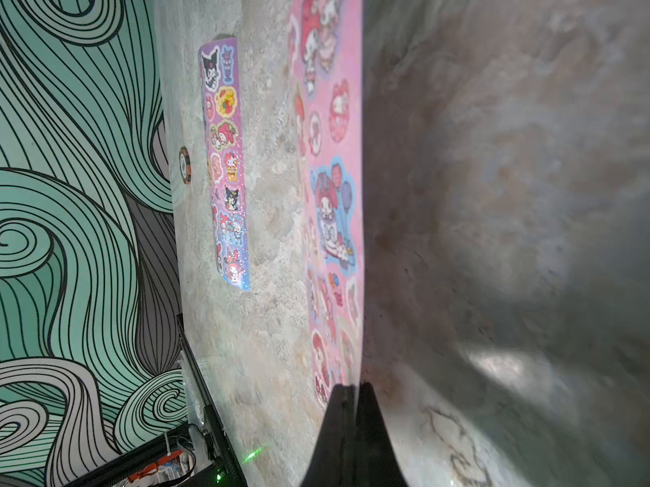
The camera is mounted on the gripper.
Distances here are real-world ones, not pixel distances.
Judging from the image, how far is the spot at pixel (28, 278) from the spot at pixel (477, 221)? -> 60.0 cm
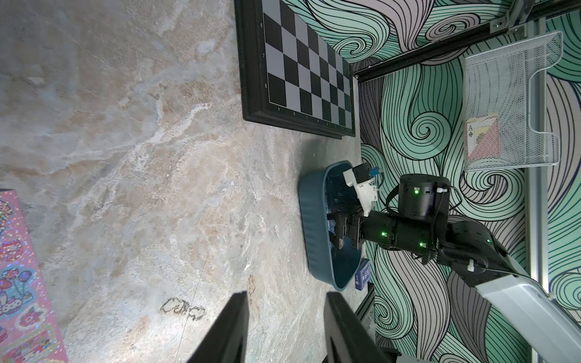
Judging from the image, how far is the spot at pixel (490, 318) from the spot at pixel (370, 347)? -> 83.6 cm
